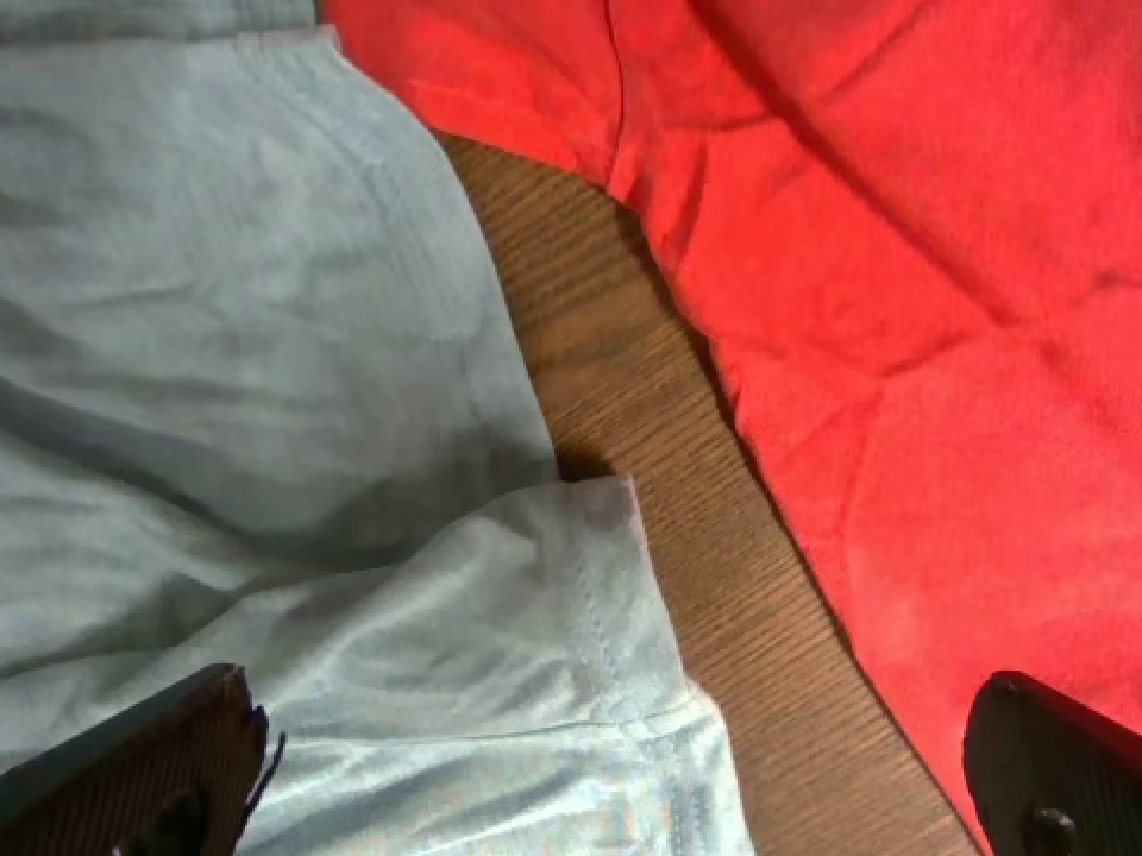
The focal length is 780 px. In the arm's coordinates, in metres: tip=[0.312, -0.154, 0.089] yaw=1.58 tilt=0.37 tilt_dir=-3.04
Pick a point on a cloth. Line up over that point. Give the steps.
Cloth: pixel (1007, 210)
Going straight down, the gripper lands at: (626, 548)
Offset right in the picture ≈ 0.085 m
Offset up in the picture ≈ 0.079 m
Picture right, in the arm's axes = (cos(yaw), sin(yaw)) = (cos(1.58), sin(1.58)) = (-0.009, 1.000)
Picture up, in the arm's axes = (-sin(yaw), cos(yaw)) = (-1.000, -0.009)
Move = offset right × picture right + offset up × picture up = 0.085 × (-0.009, 1.000) + 0.079 × (-1.000, -0.009) = (-0.080, 0.084) m
New position = tip + move = (0.312, -0.154) + (-0.080, 0.084) = (0.232, -0.070) m
Distance to move = √((-0.080)² + 0.084²) = 0.116 m
Lined up before moving (within 0.02 m)? 0.116 ≥ 0.02, so no
